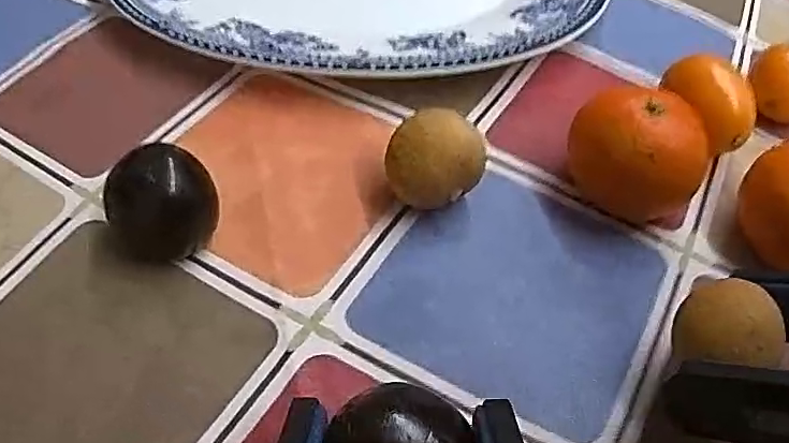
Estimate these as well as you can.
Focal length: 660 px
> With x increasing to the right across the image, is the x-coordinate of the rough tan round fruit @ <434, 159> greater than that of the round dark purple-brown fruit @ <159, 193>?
yes
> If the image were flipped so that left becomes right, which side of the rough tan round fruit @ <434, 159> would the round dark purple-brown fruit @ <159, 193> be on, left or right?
right
